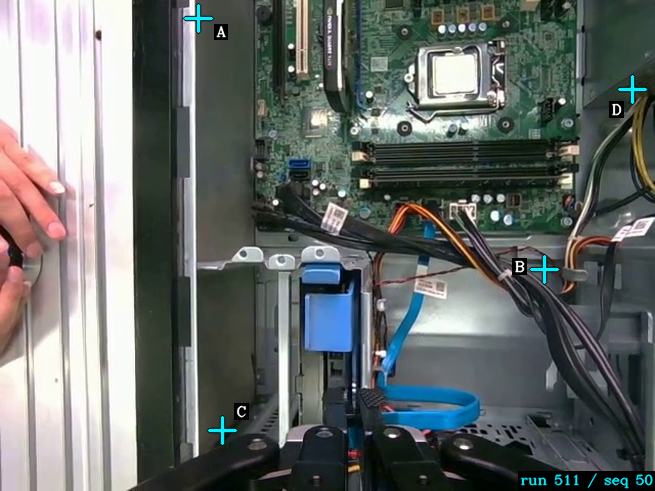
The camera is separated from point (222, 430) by 25.5 centimetres.
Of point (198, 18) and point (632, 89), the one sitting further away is point (632, 89).
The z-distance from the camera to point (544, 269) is 31.1 centimetres.
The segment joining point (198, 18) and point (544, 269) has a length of 28.7 centimetres.
